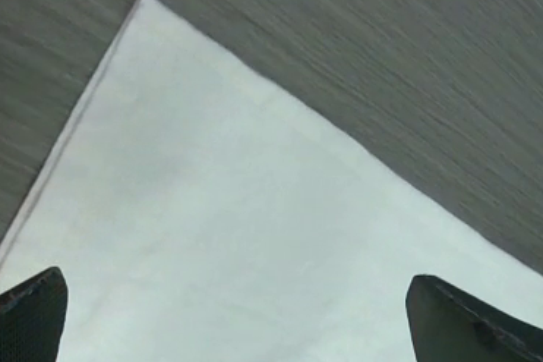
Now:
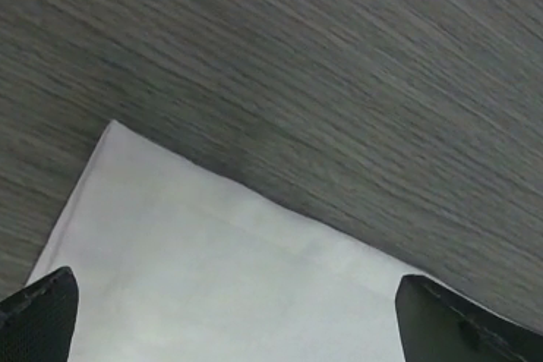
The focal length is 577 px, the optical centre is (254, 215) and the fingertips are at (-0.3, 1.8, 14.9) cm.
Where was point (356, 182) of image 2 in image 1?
[295, 60]
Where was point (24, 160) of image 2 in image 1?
[83, 12]
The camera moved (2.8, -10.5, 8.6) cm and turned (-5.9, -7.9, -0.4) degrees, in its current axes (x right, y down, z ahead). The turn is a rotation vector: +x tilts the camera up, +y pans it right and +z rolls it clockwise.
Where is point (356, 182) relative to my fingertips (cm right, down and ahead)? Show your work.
Match in image 1: (295, 60)
Lens distortion: small
With the camera's turn undone = (295, 60) rotated by (5.9, 7.9, 0.4) degrees = (381, -9)
Disparity in y = -9 − 182 = -191 px
Pixels from centre = -9 − 215 = -224 px
Depth = (focal length × move down − pixels from centre × move ahead) ÷ disparity = (577 × (-10.5) − (-224) × 8.6) ÷ (-191) = (-6058.5 − (-1926.4)) ÷ (-191) = -4132.1 ÷ (-191) = 21.6 cm
Right of the camera = (x − centre x) × depth ÷ focal length = (356 − 254) × 21.6 ÷ 577 = 3.8 cm
Down from the camera = (y − centre y) × depth ÷ focal length = (182 − 215) × 21.6 ÷ 577 = -1.2 cm
Offset = (right, down, depth) − fingertips = (3.8, -1.2, 21.6) − (-0.3, 1.8, 14.9) = (4.1, -3.0, 6.7) cm
If I closed now, would that point be between the fingertips? no
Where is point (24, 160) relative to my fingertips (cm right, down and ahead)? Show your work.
Match in image 1: (83, 12)
Lens distortion: small
With the camera's turn undone = (83, 12) rotated by (5.9, 7.9, 0.4) degrees = (163, -51)
Disparity in y = -51 − 160 = -211 px
Pixels from centre = -51 − 215 = -266 px
Depth = (focal length × move down − pixels from centre × move ahead) ÷ disparity = (577 × (-10.5) − (-266) × 8.6) ÷ (-211) = (-6058.5 − (-2287.6)) ÷ (-211) = -3770.9 ÷ (-211) = 17.9 cm
Right of the camera = (x − centre x) × depth ÷ focal length = (24 − 254) × 17.9 ÷ 577 = -7.1 cm
Down from the camera = (y − centre y) × depth ÷ focal length = (160 − 215) × 17.9 ÷ 577 = -1.7 cm
Offset = (right, down, depth) − fingertips = (-7.1, -1.7, 17.9) − (-0.3, 1.8, 14.9) = (-6.8, -3.5, 3.0) cm
If I closed now, would that point be between the fingertips? no
